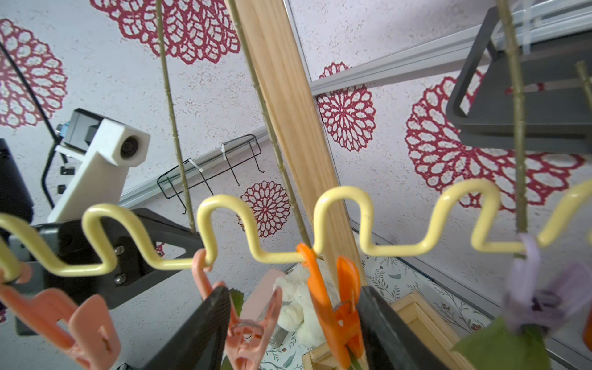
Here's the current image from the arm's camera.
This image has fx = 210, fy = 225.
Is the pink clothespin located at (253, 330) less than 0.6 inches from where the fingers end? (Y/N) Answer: N
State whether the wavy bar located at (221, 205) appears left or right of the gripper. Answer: left
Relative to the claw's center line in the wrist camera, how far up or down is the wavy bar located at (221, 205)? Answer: 1.8 inches up
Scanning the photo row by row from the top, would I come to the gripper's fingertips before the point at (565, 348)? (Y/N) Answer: Y
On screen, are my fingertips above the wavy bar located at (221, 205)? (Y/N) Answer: N
